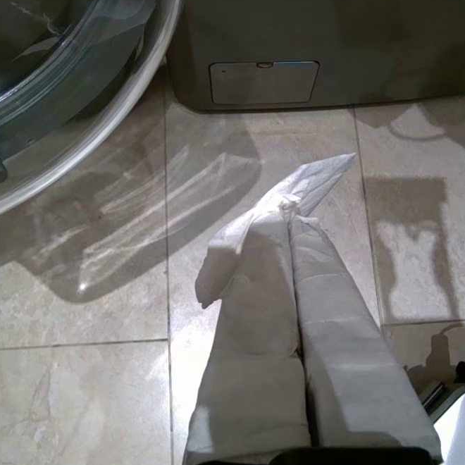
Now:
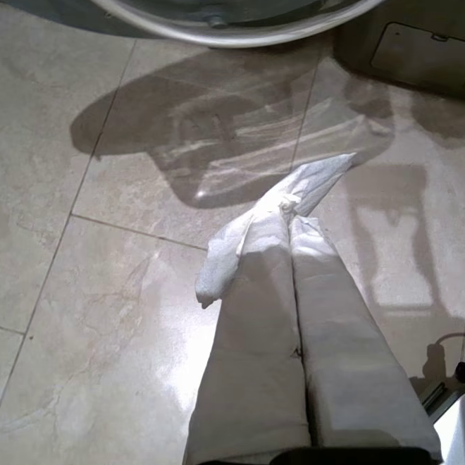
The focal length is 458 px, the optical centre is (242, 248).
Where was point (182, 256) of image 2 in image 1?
[81, 358]
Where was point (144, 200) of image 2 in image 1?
[26, 312]
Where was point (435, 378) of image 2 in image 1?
hidden
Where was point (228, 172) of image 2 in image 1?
[105, 255]
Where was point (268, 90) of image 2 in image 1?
[122, 156]
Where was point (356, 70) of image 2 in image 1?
[203, 109]
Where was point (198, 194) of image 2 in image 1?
[80, 288]
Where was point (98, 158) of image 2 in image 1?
out of view
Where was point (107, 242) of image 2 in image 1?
[0, 369]
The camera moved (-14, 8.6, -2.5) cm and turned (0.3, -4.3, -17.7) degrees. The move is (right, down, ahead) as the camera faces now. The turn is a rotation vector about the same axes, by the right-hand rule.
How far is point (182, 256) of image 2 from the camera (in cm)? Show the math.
Match in image 1: (81, 358)
Lens distortion: small
Without the rotation = (81, 358) rotated by (-0.3, 4.3, 17.7) degrees = (93, 310)
Disparity in x = 93 - 182 = -89 px
Pixels from centre = 93 - 242 = -149 px
Depth = (focal length × move right - pixels from centre × move ahead) / disparity = (458 × (-14) - (-149) × (-2.5)) / (-89) = (-6412 - 372.5) / (-89) = -6784.5 / (-89) = 76.2 cm
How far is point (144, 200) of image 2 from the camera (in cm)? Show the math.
Match in image 1: (26, 312)
Lens distortion: small
Without the rotation = (26, 312) rotated by (-0.3, 4.3, 17.7) degrees = (57, 251)
Disparity in x = 57 - 144 = -87 px
Pixels from centre = 57 - 242 = -185 px
Depth = (focal length × move right - pixels from centre × move ahead) / disparity = (458 × (-14) - (-185) × (-2.5)) / (-87) = (-6412 - 462.5) / (-87) = -6874.5 / (-87) = 79.0 cm
